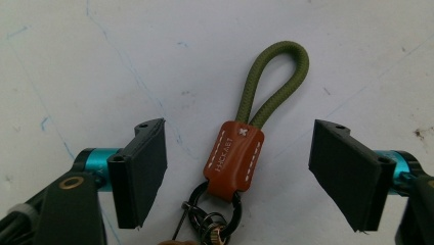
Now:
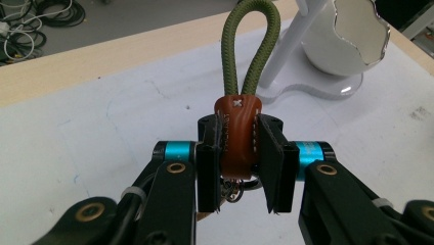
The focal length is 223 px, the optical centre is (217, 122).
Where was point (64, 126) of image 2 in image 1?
[19, 38]
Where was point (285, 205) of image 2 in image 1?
on the gripper
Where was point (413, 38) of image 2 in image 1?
out of view
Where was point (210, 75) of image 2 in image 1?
out of view
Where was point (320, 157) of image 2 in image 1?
on the gripper
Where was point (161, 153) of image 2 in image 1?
on the gripper
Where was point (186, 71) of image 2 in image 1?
out of view
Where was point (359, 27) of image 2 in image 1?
out of view
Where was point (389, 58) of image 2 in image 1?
out of view
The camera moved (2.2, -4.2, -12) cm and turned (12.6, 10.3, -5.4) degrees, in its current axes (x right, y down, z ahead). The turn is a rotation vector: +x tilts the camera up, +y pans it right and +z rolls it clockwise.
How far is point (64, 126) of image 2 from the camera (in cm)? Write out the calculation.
In image 1: (19, 38)
Lens distortion: small
Without the rotation = (19, 38) rotated by (-12.6, -10.3, 5.4) degrees = (-39, 58)
Parallax in x = -39 - 64 = -103 px
Pixels from centre = -39 - 217 = -256 px
Depth = (focal length * move right - pixels from centre * move ahead) / parallax = (223 * 2.2 - (-256) * (-12)) / (-103) = (490.6 - 3072) / (-103) = -2581.4 / (-103) = 25.1 cm
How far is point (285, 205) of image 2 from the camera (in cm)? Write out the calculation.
In image 1: it moves with the camera, so can't triangulate
Depth by eye ~ 8.1 cm
